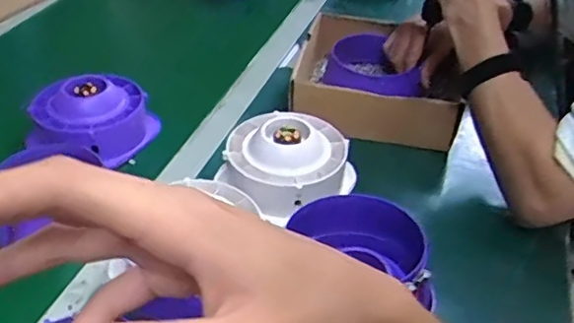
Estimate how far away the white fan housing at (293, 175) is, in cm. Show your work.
Opposite edges: (213, 177), (355, 177)
Actual size ≈ 15.5 cm
Apparent size = 355 - 213 = 142 px
Focal length ≈ 600 px
Depth = focal length · actual size / apparent size = 600 · 15.5 / 142 = 65.5 cm
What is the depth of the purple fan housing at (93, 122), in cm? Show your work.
Opposite edges: (33, 122), (160, 122)
Actual size ≈ 15.3 cm
Apparent size = 160 - 33 = 127 px
Depth = focal length · actual size / apparent size = 600 · 15.3 / 127 = 72.3 cm
